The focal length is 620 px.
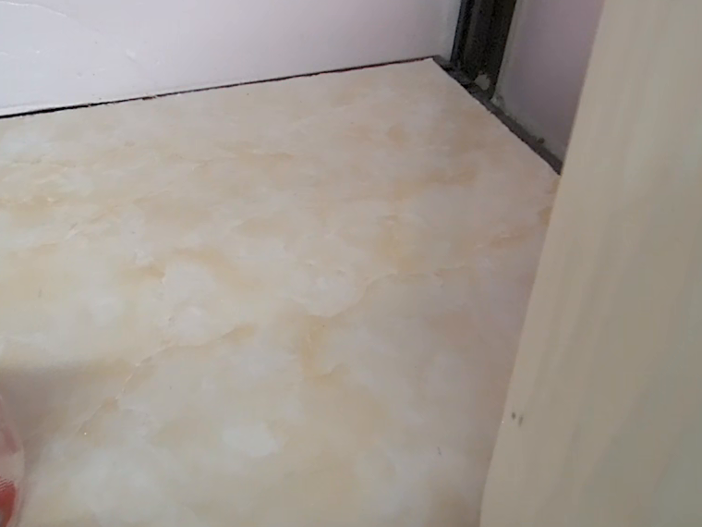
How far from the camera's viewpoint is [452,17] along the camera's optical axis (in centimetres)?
51.9

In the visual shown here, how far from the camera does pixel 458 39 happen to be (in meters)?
0.521

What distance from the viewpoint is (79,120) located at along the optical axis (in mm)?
384

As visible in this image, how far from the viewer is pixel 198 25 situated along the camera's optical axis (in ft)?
1.467

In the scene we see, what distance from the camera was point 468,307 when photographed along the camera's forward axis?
0.928 ft

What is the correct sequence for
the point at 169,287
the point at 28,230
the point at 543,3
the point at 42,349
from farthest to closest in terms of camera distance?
the point at 543,3, the point at 28,230, the point at 169,287, the point at 42,349

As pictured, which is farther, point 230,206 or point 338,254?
point 230,206

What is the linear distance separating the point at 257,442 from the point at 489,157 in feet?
0.741

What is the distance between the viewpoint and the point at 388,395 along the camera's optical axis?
242 millimetres

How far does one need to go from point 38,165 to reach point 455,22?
0.342m

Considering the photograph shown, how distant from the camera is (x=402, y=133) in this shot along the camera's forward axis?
1.286 feet

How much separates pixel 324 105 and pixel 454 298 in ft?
0.596

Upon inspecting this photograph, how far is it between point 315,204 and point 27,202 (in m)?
0.157

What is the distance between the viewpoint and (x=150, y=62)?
445 mm

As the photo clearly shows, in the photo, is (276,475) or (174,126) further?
(174,126)

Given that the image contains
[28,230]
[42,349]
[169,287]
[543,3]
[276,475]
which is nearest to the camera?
[276,475]

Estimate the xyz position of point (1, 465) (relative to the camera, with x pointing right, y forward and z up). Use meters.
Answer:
(-0.108, 0.174, -0.058)

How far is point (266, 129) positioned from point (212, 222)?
9.4 cm

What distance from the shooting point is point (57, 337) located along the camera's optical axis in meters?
0.245

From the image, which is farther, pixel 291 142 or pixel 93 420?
pixel 291 142

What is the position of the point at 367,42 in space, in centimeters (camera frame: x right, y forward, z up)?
(0.8, 50.3, 16.3)

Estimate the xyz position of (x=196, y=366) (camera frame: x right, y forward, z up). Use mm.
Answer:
(-64, 242, -39)

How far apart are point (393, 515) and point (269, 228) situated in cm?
15.3
